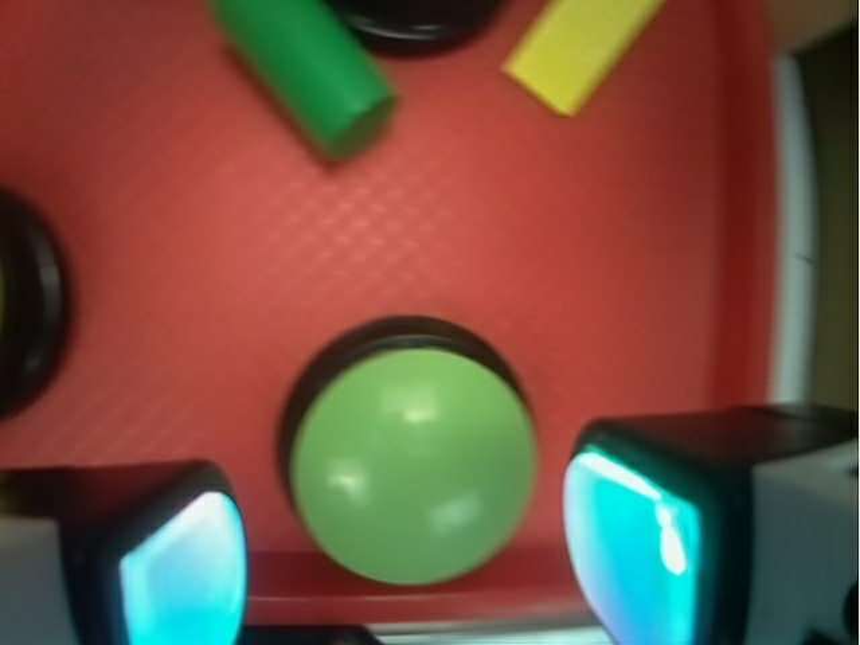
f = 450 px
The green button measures 2.9 inches across.
